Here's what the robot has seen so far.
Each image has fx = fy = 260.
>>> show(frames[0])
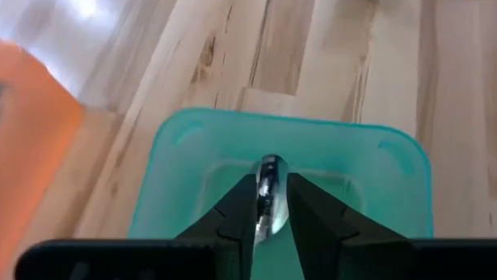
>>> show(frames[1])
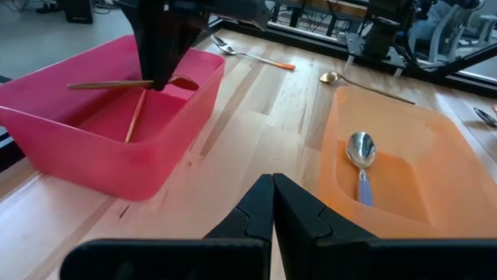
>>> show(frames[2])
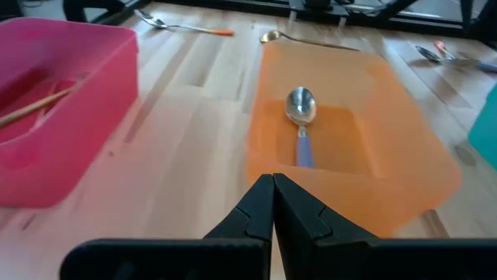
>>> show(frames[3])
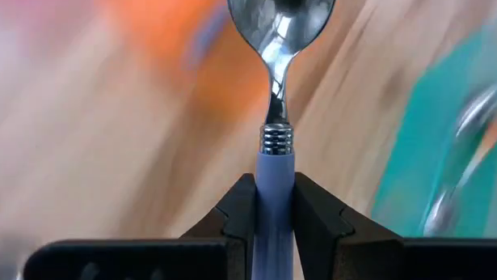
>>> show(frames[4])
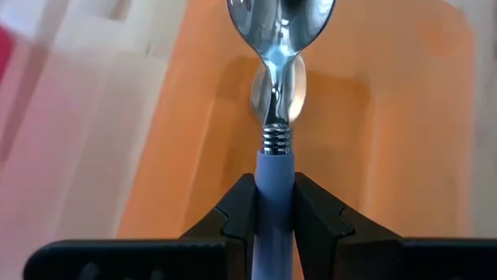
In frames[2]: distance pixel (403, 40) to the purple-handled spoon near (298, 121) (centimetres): 41
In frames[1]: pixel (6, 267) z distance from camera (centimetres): 16
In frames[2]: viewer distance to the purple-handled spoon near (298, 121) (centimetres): 28
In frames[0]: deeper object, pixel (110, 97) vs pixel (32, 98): pixel (110, 97)
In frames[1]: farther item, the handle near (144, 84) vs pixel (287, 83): pixel (287, 83)
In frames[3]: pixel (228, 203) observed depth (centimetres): 8
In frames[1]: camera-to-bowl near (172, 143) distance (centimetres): 21
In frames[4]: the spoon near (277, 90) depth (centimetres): 10
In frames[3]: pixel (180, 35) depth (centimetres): 23
